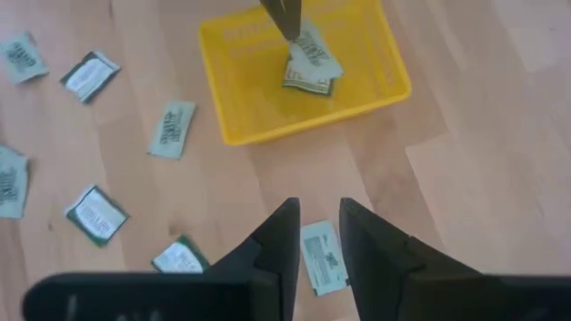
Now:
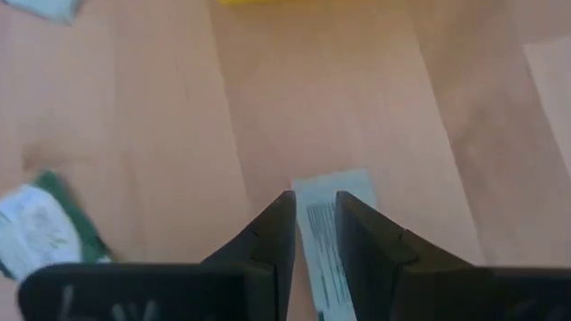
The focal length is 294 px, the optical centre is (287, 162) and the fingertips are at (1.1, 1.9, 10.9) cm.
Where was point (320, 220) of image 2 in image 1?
[315, 249]
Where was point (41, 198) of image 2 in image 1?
[182, 248]
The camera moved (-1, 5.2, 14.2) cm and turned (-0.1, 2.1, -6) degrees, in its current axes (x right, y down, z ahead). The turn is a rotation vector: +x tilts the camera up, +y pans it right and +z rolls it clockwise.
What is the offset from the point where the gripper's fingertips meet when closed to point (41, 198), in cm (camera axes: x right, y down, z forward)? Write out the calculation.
Match in image 1: (182, 248)
Lens distortion: small
With the camera's turn undone = (182, 248) rotated by (0.1, -2.1, 6) degrees = (161, 237)
Disparity in x = 161 - 41 = 120 px
Pixels from centre = 161 - 287 = -126 px
Depth = (focal length * move right - pixels from centre * move ahead) / disparity = (294 * (-1) - (-126) * 14.2) / 120 = (-294 - (-1789.2)) / 120 = 1495.2 / 120 = 12.5 cm
Right of the camera: about -10.6 cm
Down from the camera: about 1.6 cm
From the fingertips = (right, down, depth) - fingertips = (-10.6, 1.6, 12.5) - (1.1, 1.9, 10.9) = (-11.7, -0.3, 1.6) cm
Would closing now pinch that exact spot? no
